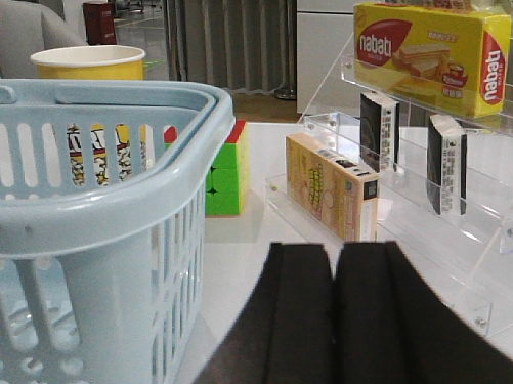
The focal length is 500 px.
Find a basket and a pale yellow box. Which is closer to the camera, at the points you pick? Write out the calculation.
Basket: pixel (100, 253), depth: about 22.1 cm
Pale yellow box: pixel (437, 57), depth: about 48.7 cm
Depths: 22.1 < 48.7
Answer: basket
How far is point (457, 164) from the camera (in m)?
0.423
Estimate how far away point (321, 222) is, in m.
0.556
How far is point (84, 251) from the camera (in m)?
0.217
